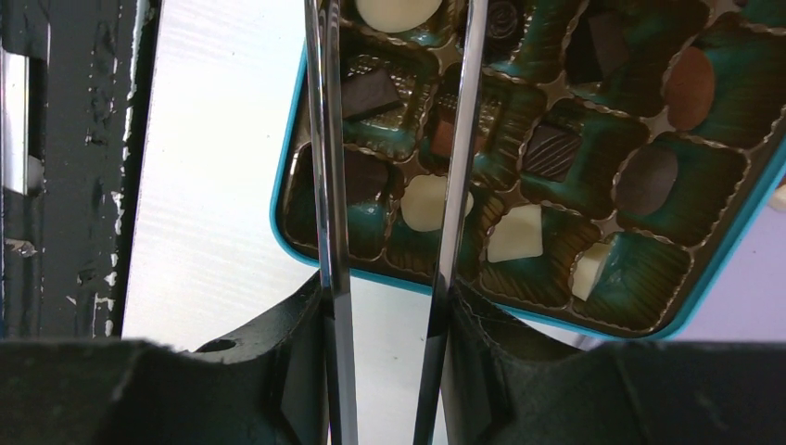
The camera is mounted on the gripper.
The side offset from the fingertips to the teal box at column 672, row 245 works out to 124 millimeters right.
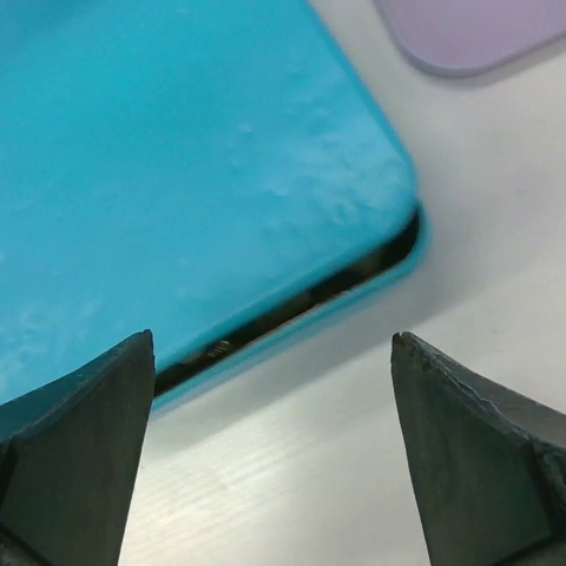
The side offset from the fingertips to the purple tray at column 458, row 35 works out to 91 millimeters right.
